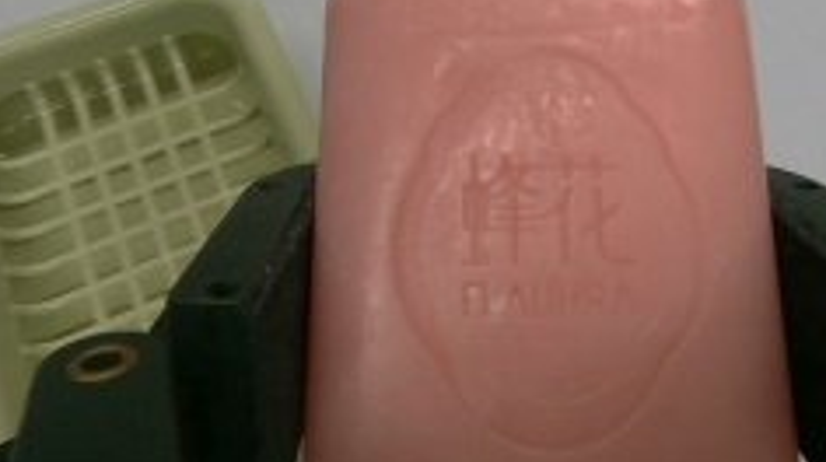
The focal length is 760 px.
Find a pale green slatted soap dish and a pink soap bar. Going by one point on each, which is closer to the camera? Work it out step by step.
Pale green slatted soap dish: at (106, 117), depth ≈ 19.2 cm
Pink soap bar: at (547, 421), depth ≈ 7.5 cm
Compare the depths: 7.5 < 19.2
Closer to the camera: pink soap bar
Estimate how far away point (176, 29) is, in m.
0.194
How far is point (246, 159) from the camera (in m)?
0.187
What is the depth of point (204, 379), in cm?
6.9
